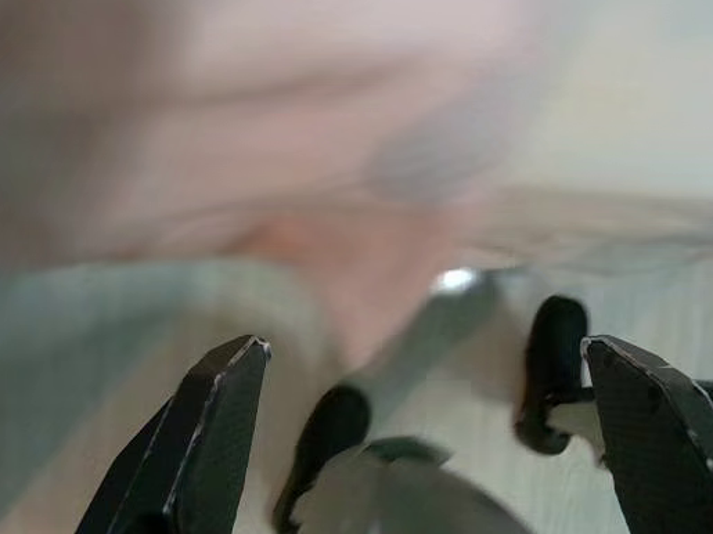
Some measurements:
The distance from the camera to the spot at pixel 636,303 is 26.6 inches.
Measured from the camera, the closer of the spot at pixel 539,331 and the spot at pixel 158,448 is the spot at pixel 158,448.
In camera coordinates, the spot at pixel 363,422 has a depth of 24.7 inches.
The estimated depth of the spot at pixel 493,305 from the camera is 26.4 inches.
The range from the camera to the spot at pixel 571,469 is 26.5 inches.
